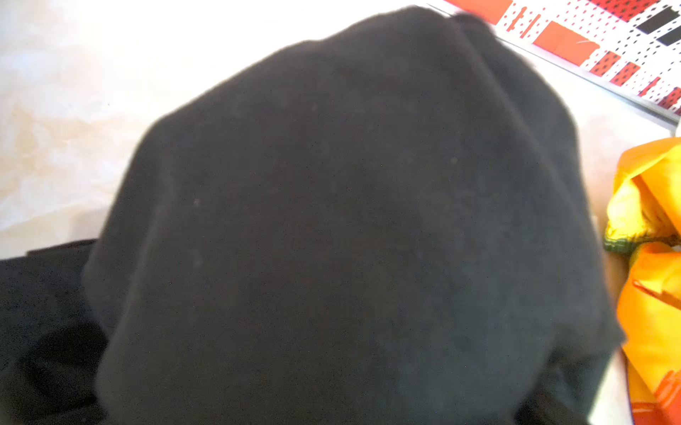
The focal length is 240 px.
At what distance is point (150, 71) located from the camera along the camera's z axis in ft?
0.406

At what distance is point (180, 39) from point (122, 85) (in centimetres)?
3.8

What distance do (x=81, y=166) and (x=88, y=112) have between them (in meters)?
0.025

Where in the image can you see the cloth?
(350, 220)

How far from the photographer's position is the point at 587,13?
0.227 metres

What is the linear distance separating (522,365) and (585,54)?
363 millimetres

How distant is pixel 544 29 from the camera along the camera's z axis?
24.4 centimetres

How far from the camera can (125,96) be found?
118mm

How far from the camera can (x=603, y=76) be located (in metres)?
0.273

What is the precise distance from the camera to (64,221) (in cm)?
10.3

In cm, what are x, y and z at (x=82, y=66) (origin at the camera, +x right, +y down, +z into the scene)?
(-12.8, -6.6, 11.6)

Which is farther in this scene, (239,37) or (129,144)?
(239,37)

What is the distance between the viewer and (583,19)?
0.763 ft

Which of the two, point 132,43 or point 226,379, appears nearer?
point 226,379

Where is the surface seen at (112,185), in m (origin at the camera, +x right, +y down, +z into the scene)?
(-0.108, -0.011, 0.110)

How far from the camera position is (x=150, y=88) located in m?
0.122

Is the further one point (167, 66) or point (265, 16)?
point (265, 16)

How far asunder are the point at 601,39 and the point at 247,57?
34.9 centimetres
